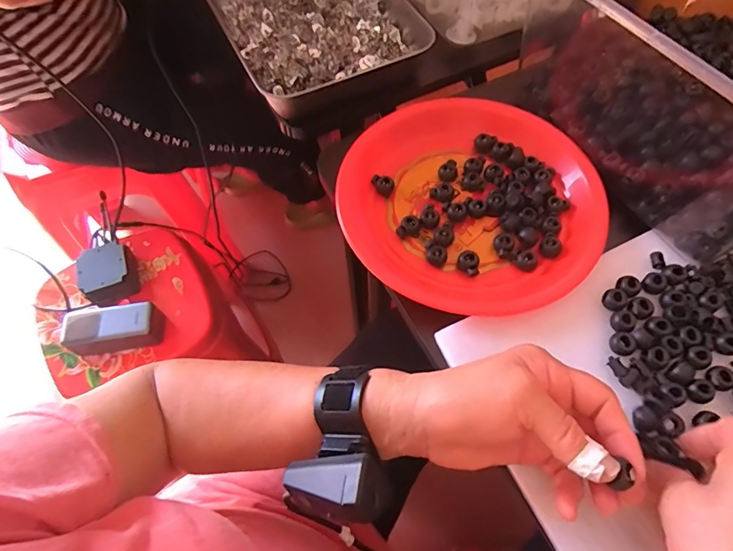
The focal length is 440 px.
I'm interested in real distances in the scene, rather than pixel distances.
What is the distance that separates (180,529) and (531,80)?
0.484m

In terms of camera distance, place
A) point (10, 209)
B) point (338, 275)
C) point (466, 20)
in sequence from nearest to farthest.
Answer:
point (466, 20) < point (338, 275) < point (10, 209)

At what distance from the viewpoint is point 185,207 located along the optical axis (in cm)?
135.7

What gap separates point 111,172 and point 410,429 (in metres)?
0.767

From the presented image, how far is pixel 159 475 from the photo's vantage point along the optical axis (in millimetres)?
347

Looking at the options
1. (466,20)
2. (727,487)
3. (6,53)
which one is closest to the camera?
(727,487)

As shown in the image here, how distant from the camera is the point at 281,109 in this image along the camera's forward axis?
446mm

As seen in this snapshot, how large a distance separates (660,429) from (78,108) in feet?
2.747

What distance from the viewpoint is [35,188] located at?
2.598ft

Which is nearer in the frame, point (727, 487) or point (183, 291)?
point (727, 487)

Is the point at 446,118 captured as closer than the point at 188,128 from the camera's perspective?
Yes

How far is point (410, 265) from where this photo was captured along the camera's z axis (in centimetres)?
38.6

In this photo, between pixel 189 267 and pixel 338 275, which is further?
pixel 338 275

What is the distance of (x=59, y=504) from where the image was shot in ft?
0.763

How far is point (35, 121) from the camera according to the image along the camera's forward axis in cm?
67.7

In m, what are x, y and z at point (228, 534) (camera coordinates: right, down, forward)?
(-0.085, 0.159, 0.272)

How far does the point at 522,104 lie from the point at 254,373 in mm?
372

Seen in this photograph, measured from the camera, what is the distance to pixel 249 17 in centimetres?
51.4

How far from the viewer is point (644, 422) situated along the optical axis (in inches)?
11.90

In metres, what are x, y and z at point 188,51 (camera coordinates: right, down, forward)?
(-0.346, -0.436, 0.863)

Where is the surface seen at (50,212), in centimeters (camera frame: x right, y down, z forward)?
(-61.0, -12.1, 85.4)

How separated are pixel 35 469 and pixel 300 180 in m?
0.796

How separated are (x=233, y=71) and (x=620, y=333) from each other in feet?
3.078
